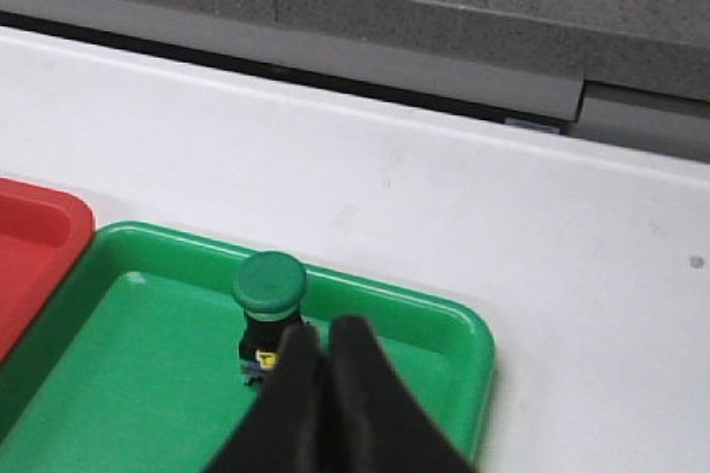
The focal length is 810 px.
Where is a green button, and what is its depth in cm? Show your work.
Pixel: (270, 279)
Edges: (245, 309), (295, 259)
Size in pixels = √((295 − 245)² + (309 − 259)²) = 71 px
Physical size ≈ 3.6 cm
Depth = focal length × physical size / size in pixels = 810 × 3.6 / 71 = 41.1 cm
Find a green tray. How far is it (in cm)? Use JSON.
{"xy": [70, 468], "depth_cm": 41.2}
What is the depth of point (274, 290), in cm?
39.3
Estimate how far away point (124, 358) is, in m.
0.460
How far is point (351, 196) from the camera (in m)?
0.548
